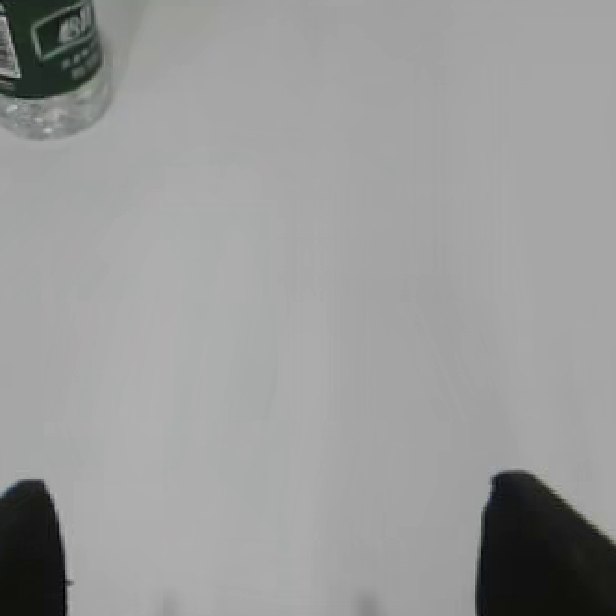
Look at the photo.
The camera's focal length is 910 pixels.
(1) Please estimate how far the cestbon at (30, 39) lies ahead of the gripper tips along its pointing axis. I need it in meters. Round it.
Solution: 0.31 m in the pointing direction.
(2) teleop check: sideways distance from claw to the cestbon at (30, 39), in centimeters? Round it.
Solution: It comes to 10 cm to the left.
